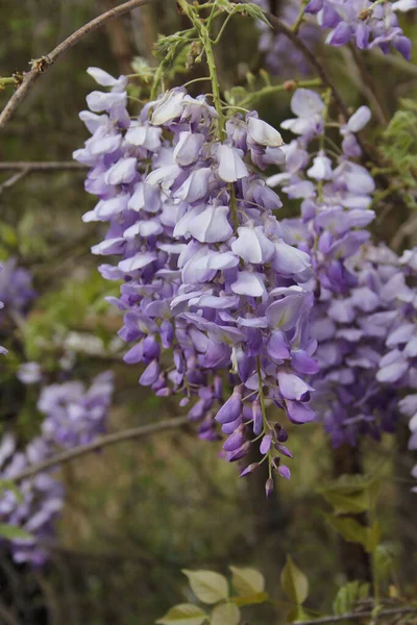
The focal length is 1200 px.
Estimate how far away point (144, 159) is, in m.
0.579
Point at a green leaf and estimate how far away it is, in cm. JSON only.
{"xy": [351, 494], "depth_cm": 67.5}
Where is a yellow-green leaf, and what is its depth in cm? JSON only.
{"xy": [184, 616], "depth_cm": 63.7}
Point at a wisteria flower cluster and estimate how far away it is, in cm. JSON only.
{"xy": [202, 263], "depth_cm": 49.7}
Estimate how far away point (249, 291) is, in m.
0.491
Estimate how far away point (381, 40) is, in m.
0.607
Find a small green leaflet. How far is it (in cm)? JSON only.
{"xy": [207, 585], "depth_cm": 64.6}
